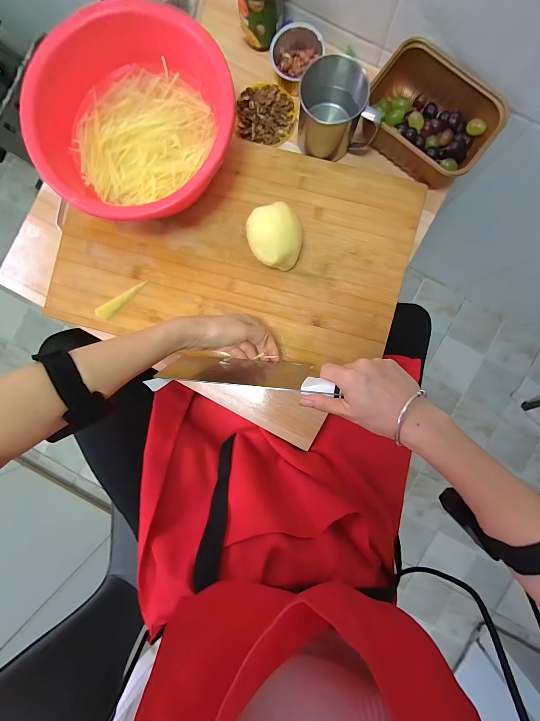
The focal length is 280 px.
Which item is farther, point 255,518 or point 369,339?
point 369,339

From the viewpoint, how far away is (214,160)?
1.141 feet

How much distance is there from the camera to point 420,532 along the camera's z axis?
3.183ft

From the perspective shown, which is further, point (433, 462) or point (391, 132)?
point (391, 132)

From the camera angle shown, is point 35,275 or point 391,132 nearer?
point 391,132

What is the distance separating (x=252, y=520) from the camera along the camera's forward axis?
35.0 cm

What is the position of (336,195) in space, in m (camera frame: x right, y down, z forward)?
(0.103, -0.256, 0.437)

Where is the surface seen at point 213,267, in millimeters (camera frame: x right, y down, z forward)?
(-89, -146, 439)

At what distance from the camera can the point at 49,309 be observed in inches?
17.56

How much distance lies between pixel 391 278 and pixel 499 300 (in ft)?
2.38

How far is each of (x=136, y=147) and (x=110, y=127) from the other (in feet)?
0.17

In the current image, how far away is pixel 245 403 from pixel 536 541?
355 millimetres

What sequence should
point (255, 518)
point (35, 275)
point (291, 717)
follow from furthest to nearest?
1. point (35, 275)
2. point (255, 518)
3. point (291, 717)

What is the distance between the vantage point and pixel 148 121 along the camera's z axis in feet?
1.33

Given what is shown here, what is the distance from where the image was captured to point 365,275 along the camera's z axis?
1.431 ft

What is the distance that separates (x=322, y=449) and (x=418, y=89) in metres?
0.58

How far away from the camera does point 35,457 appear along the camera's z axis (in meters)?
0.99

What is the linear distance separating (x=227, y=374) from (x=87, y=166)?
0.37m

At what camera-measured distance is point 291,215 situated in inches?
14.60

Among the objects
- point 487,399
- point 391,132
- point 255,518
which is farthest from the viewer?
point 487,399

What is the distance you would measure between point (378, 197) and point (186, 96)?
31.9 cm

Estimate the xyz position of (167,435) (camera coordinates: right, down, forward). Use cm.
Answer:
(-15.9, 11.6, 43.6)

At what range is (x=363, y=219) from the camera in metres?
0.44
